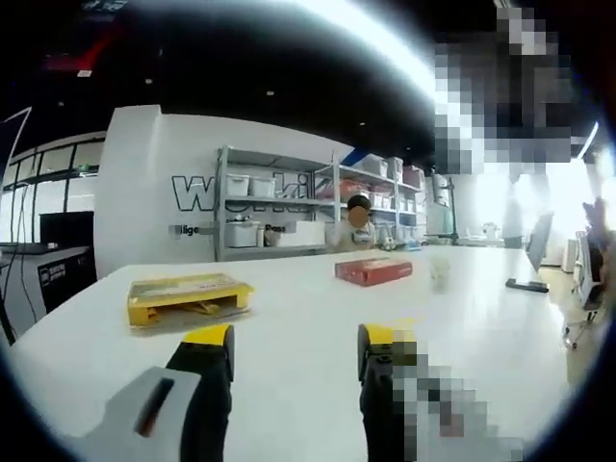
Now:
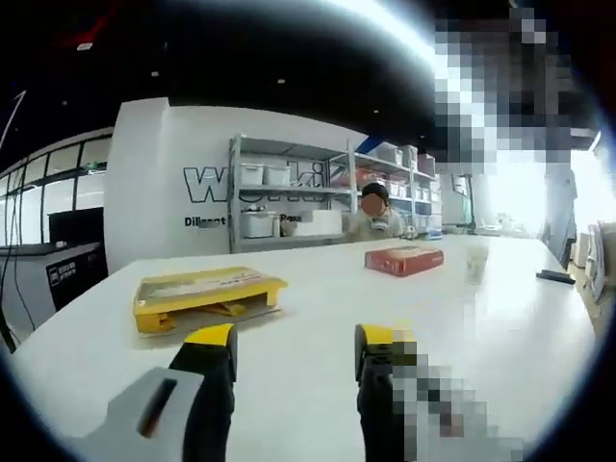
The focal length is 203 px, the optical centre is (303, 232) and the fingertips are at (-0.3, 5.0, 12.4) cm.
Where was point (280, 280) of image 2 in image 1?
[248, 285]
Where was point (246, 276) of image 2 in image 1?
[223, 282]
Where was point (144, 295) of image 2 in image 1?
[136, 294]
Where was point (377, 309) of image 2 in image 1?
[342, 315]
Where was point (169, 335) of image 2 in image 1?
[156, 327]
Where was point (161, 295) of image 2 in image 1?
[150, 294]
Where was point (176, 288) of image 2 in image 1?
[162, 289]
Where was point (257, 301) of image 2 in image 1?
[227, 302]
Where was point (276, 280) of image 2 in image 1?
[245, 285]
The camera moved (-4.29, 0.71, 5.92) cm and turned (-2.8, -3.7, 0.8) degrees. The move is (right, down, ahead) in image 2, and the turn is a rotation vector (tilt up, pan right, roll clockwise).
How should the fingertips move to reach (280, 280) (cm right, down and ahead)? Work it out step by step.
Same point in image 1: (248, 285)
Lens distortion: too large to triangulate
Depth by eye ~ 33.6 cm
Right of the camera ~ -3.9 cm
Down from the camera ~ 8.1 cm
Offset = (right, down, depth) - fingertips = (-3.9, 8.1, 33.6) - (-0.3, 5.0, 12.4) = (-3.6, 3.1, 21.2) cm
Between the fingers? no
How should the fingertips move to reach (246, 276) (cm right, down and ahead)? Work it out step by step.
Same point in image 1: (223, 282)
Lens distortion: small
Without the rotation = (223, 282) rotated by (2.8, 3.7, -0.8) degrees = (239, 272)
Disparity in x = 239 - 246 = -7 px, too small to triangulate
Depth by eye ~ 36.5 cm
Right of the camera ~ -10.6 cm
Down from the camera ~ 8.2 cm
Offset = (right, down, depth) - fingertips = (-10.6, 8.2, 36.5) - (-0.3, 5.0, 12.4) = (-10.3, 3.2, 24.1) cm
Between the fingers? no
